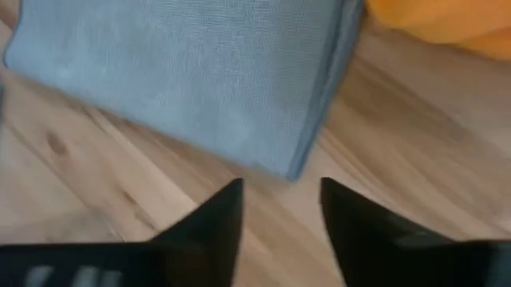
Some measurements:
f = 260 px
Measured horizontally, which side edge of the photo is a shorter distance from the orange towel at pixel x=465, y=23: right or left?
right
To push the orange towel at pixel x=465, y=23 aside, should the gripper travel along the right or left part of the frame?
right
